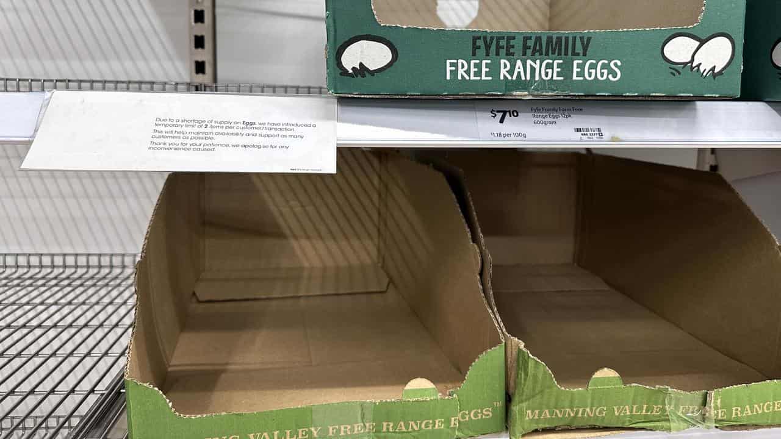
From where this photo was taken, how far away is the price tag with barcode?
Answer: That's 23.7in.
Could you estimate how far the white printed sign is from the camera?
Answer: 21.8in from the camera.
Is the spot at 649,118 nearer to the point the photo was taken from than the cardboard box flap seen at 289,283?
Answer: Yes
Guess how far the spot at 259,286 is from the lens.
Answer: Close to 37.2in.
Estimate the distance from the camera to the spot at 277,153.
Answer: It's about 21.9in away.
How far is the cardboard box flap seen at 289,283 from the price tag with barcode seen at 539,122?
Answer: roughly 18.1in
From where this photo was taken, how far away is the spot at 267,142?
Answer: About 22.1in.
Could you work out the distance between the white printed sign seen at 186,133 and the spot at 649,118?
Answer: Somewhere around 13.8in.
